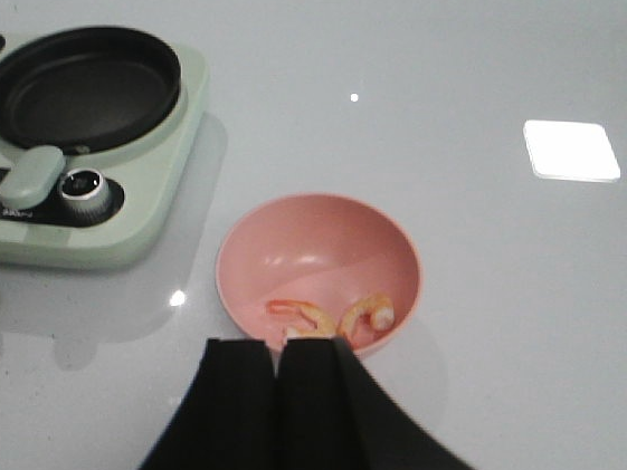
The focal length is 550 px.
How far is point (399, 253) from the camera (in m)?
0.371
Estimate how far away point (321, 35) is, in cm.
63.4
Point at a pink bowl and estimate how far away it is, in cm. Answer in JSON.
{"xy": [328, 250], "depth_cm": 40.9}
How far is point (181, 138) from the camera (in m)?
0.433
